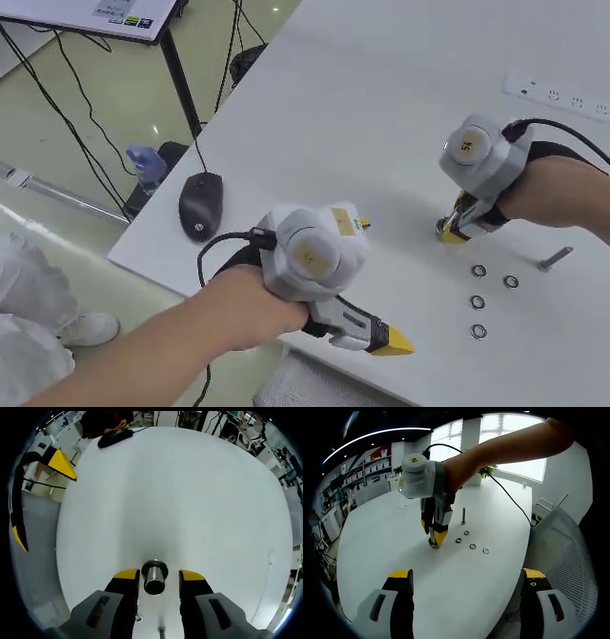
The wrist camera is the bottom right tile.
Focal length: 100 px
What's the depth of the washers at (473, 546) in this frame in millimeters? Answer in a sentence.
I'd say 271 mm.
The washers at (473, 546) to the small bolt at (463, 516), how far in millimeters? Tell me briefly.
Best guess: 120 mm.
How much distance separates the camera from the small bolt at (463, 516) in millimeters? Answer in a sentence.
Its depth is about 345 mm.
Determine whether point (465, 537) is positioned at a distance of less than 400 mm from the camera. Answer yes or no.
Yes.
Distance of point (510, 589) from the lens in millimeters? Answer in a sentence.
It's 167 mm away.
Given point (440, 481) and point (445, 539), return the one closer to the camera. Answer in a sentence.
The nearer one is point (440, 481).
